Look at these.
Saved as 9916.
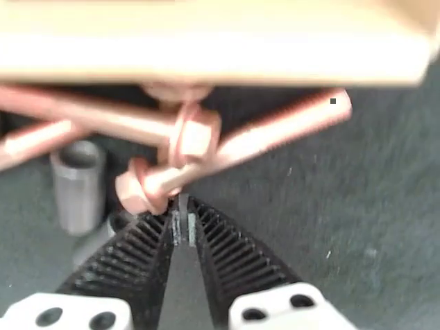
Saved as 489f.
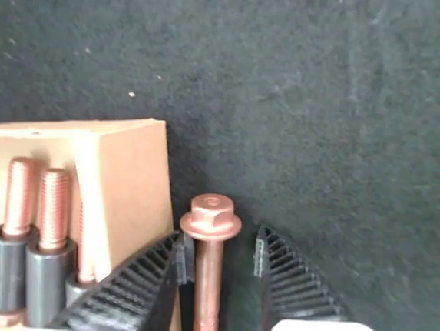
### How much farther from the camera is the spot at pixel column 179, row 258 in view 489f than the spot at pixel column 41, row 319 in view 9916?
45 millimetres

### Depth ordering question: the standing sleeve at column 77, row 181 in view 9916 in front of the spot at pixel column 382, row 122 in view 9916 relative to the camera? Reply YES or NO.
NO

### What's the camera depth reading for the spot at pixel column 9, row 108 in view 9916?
About 102 millimetres

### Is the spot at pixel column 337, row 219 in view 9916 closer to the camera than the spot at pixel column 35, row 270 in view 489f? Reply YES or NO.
YES

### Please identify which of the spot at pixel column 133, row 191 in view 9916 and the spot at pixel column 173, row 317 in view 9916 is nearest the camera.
The spot at pixel column 133, row 191 in view 9916

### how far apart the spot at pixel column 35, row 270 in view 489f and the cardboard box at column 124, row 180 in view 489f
About 65 millimetres

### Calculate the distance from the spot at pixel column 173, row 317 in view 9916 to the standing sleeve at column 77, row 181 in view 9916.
About 109 millimetres

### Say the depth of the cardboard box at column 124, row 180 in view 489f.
About 113 millimetres

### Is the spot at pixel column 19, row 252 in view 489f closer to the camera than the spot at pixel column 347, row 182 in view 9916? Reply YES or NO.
NO

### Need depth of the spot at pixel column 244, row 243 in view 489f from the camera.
About 141 millimetres

